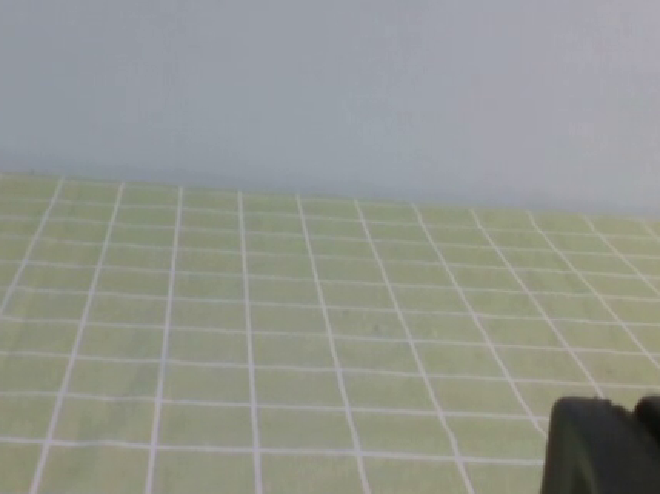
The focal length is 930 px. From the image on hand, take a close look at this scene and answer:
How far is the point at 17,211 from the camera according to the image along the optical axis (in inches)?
29.12

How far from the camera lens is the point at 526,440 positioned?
50.4 cm

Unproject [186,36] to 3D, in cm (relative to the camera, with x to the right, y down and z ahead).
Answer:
(-11.2, -16.5, 72.6)

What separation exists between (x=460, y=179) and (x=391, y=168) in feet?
0.193

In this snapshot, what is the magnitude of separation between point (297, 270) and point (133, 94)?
0.667ft

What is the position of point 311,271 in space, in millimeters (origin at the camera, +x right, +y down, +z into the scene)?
(-14, 18, 685)

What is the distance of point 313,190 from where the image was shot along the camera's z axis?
79.2 cm

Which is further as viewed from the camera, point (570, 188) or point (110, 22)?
point (570, 188)

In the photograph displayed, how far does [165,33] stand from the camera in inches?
28.49

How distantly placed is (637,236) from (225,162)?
0.351m

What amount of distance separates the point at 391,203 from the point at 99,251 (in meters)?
0.263

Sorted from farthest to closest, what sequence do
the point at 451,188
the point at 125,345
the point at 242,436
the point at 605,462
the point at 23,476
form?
the point at 451,188 → the point at 125,345 → the point at 242,436 → the point at 23,476 → the point at 605,462

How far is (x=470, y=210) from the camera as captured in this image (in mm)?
820

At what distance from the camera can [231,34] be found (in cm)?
72.7

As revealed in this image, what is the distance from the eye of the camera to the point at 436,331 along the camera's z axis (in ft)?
2.007

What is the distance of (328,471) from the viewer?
0.462 m

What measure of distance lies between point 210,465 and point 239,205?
0.368 metres

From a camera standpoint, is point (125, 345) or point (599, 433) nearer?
point (599, 433)

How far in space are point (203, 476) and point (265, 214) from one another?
1.183ft

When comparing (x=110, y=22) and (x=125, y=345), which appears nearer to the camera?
(x=125, y=345)

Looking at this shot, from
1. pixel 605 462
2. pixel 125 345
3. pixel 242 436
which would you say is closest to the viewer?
pixel 605 462

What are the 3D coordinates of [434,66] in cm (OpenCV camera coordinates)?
(8.2, -14.2, 74.6)

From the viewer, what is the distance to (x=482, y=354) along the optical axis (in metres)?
0.588
